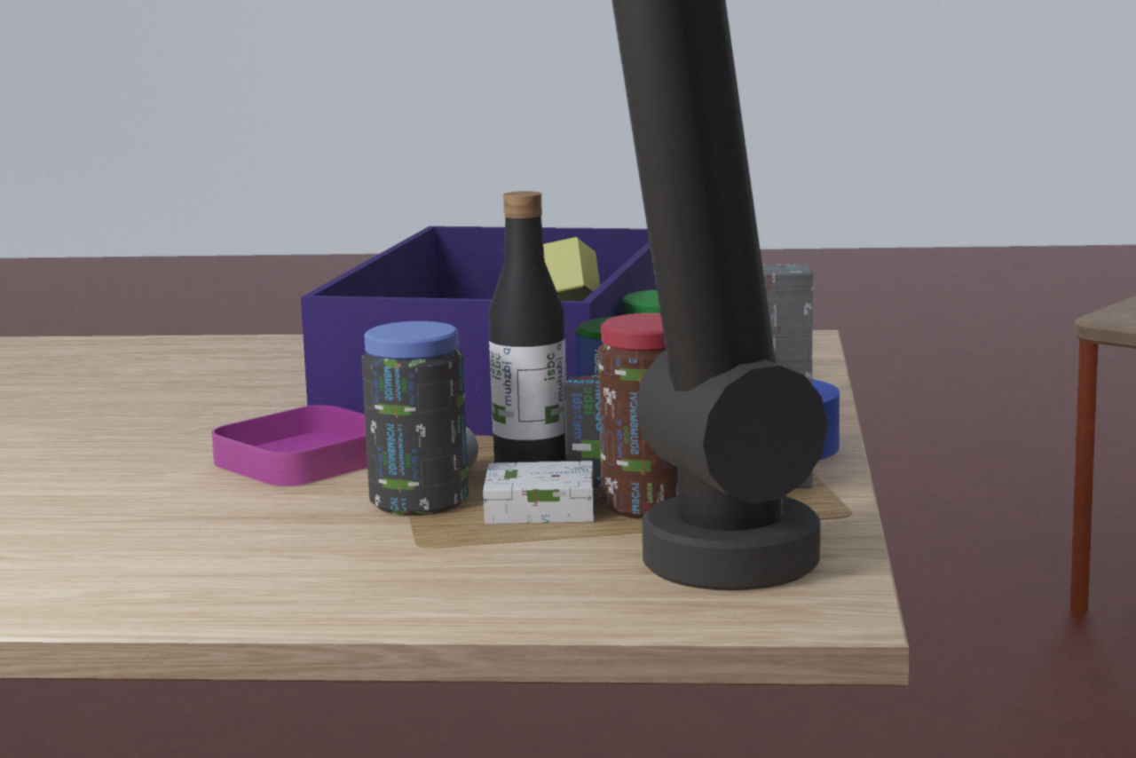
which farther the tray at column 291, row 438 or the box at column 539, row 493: tray
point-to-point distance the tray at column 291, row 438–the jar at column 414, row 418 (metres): 0.3
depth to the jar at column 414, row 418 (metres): 1.5
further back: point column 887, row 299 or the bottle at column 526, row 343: point column 887, row 299
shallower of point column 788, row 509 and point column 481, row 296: point column 788, row 509
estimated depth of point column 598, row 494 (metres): 1.5
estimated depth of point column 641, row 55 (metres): 1.3
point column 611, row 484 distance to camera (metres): 1.5
